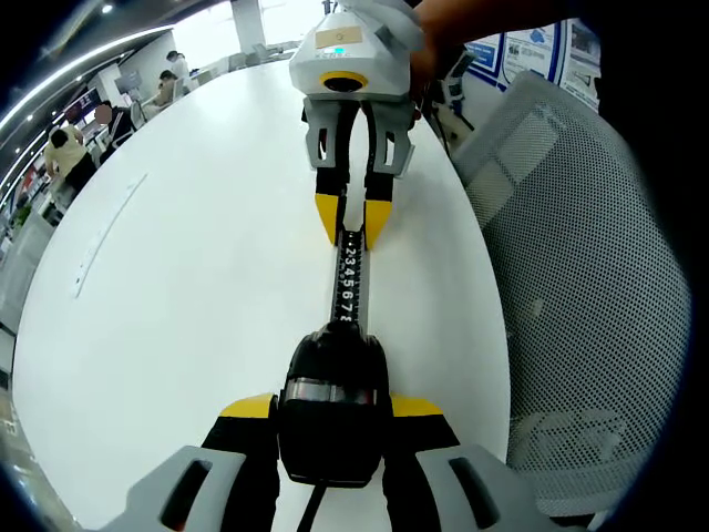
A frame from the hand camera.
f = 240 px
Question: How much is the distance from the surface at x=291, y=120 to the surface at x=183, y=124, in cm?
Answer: 44.5 cm.

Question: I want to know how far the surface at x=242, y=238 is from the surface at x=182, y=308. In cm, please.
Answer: 9.6 cm.

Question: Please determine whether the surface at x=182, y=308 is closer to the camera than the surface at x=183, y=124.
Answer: Yes.

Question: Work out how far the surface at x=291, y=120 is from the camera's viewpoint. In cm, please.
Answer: 37.6 cm.

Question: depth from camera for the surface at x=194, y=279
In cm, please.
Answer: 20.7 cm.

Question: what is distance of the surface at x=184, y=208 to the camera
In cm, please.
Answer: 26.4 cm.

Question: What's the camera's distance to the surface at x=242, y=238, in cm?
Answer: 22.9 cm.

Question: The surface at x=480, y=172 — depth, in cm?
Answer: 26.3 cm.

